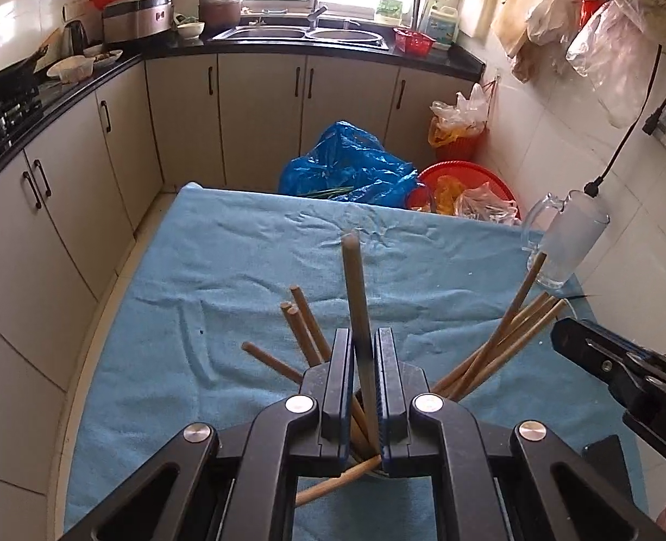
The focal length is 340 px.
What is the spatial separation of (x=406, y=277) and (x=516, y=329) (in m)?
0.254

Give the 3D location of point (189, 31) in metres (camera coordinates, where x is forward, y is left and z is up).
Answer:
(1.106, 0.674, 1.038)

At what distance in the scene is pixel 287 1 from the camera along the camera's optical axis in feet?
4.447

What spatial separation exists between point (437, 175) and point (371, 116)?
0.569 meters

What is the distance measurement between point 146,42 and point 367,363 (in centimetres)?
156.5

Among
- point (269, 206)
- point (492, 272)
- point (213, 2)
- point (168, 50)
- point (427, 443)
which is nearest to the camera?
point (427, 443)

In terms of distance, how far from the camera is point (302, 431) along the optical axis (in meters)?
0.078

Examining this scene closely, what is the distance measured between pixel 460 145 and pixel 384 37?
27.88 inches

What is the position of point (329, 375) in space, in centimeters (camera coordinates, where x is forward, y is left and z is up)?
(9.9, 0.1, -3.2)

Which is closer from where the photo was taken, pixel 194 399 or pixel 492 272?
pixel 194 399

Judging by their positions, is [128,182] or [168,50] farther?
[128,182]

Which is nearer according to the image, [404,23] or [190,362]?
[190,362]

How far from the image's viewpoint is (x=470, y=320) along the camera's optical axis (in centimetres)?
41.0

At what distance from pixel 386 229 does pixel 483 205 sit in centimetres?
49.3

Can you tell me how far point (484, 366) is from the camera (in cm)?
20.9

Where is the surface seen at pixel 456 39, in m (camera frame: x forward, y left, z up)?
(1.300, -0.597, 1.158)

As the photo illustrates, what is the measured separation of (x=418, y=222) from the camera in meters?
0.527

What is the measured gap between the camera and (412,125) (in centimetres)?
129.7

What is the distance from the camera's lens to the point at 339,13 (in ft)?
4.536

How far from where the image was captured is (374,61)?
1101mm

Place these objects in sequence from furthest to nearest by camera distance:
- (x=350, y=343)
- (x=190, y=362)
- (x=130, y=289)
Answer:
(x=130, y=289), (x=190, y=362), (x=350, y=343)

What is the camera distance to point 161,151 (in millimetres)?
1417

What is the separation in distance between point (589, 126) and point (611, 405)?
60.9 cm
